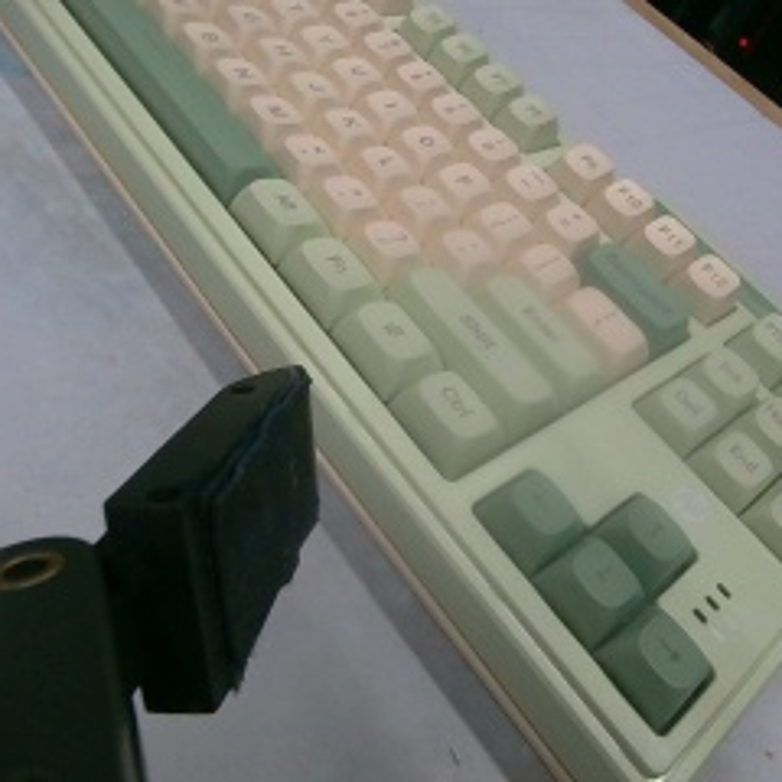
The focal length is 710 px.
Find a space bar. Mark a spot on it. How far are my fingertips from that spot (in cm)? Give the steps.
Where the fingertips would meet: at (553, 432), depth ≈ 11.2 cm
Space bar: at (223, 151), depth ≈ 18.3 cm
Forward = object depth - fingertip depth = 18.3 - 11.2 = 7.1 cm
Right of the fingertips ≈ -8.0 cm
Down from the fingertips ≈ -6.8 cm
Total distance = √(forward² + right² + down²) = √(7.1² + (-8.0)² + (-6.8)²) = 12.7 cm
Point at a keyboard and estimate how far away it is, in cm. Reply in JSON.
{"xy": [418, 246], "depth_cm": 18.6}
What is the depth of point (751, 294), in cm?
23.1
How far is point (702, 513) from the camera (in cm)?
17.0
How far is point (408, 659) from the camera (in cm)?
14.7
